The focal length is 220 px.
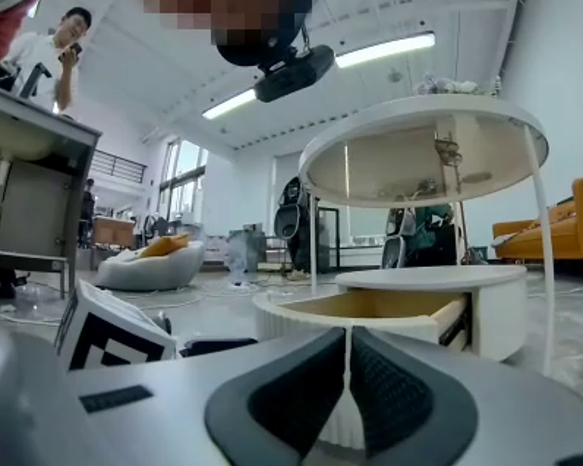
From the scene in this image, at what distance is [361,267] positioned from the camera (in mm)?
3450

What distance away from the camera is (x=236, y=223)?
523.8 centimetres

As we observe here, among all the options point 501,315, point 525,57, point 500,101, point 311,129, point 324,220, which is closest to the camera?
point 500,101

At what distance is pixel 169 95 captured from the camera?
135.66 inches

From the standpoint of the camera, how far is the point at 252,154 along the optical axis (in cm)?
514.8

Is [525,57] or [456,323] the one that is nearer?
[456,323]

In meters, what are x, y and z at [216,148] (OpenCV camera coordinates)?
(-1.781, -1.881, 4.988)

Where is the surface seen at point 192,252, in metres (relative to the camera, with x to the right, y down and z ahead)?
(-0.812, 0.162, 1.839)

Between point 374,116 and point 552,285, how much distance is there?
354mm

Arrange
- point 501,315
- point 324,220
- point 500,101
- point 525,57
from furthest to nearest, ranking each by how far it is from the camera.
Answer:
point 324,220, point 525,57, point 501,315, point 500,101

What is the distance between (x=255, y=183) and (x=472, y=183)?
4857mm

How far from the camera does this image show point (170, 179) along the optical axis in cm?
733.6

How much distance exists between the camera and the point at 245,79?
297.3 centimetres

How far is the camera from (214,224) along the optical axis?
18.457ft

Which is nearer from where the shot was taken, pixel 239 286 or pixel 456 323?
pixel 456 323

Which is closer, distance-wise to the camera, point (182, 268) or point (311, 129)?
point (182, 268)

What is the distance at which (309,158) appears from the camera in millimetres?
411

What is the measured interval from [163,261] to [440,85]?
6.103ft

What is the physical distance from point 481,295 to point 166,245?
1817mm

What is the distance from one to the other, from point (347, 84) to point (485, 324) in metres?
3.682

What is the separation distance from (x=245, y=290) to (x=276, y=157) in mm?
3755

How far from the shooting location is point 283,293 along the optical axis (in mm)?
1519

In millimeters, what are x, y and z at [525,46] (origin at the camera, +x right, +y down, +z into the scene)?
(2336, -2066, 1037)
